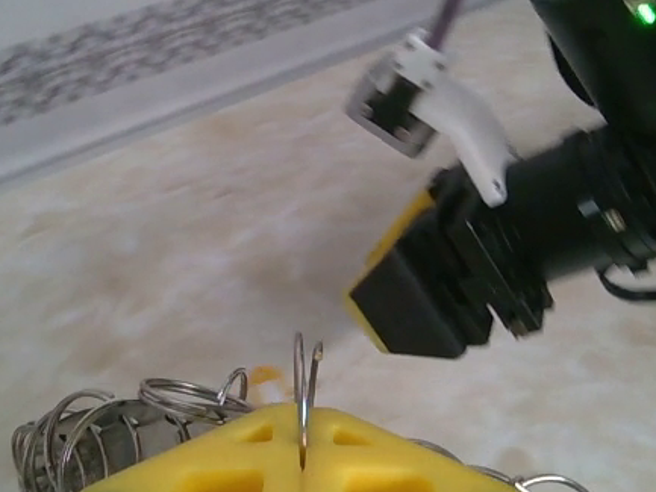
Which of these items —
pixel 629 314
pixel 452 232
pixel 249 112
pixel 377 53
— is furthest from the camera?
pixel 377 53

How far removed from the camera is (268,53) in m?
0.651

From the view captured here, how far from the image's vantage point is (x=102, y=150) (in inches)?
21.79

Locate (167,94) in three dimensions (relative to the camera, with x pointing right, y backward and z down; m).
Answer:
(-0.165, -0.600, -0.156)

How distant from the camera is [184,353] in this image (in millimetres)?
407

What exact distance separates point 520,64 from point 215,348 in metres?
0.490

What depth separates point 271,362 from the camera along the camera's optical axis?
0.405 m

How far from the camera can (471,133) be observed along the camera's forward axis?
246 millimetres

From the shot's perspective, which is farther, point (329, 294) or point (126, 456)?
point (329, 294)

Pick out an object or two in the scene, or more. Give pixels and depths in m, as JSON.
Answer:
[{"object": "green light", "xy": [643, 11], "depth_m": 0.173}]

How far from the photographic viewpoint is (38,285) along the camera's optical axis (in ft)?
1.446

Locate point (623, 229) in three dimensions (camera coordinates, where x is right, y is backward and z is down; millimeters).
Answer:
(112, -232, -7)

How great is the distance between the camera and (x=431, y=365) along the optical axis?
40.9cm

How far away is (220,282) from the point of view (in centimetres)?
45.0

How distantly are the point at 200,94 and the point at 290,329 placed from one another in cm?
31.3

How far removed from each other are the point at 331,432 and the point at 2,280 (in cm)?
43.6

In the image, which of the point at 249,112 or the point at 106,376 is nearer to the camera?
the point at 106,376

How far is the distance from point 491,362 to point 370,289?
17.7cm
